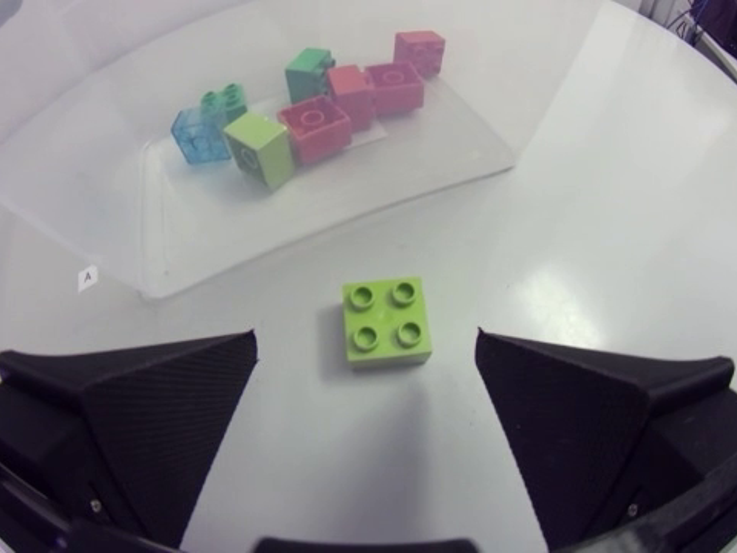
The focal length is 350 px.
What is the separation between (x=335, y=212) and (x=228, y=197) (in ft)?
0.182

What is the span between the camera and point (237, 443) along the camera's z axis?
12.8 centimetres

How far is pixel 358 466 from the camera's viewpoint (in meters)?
0.124

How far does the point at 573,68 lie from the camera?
0.245 metres

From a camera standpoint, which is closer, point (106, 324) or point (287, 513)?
point (287, 513)

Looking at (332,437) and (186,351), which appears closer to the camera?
(186,351)

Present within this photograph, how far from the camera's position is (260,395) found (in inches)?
5.41

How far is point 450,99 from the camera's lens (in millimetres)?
121

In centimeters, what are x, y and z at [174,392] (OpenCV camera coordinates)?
(-4.0, 2.5, 6.2)

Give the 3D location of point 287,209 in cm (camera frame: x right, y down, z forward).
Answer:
(-4.0, -3.3, 16.9)

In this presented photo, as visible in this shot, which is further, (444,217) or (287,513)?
(444,217)

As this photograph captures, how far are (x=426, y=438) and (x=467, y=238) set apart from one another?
9.6 centimetres

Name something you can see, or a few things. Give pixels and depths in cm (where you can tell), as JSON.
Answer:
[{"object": "lime green duplo brick", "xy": [386, 321], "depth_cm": 13.1}, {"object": "clear plastic container", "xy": [71, 200]}]

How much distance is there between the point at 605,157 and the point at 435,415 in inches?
8.06

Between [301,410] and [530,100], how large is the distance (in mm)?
173

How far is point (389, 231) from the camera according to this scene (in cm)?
17.1

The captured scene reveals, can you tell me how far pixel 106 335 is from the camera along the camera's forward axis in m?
0.149

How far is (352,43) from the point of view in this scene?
0.086m
